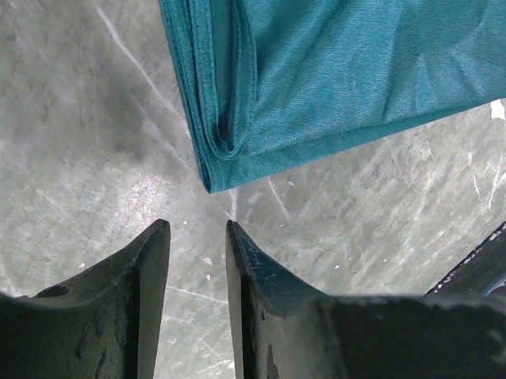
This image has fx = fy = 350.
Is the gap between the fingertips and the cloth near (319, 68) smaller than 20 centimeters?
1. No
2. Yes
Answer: 2. Yes
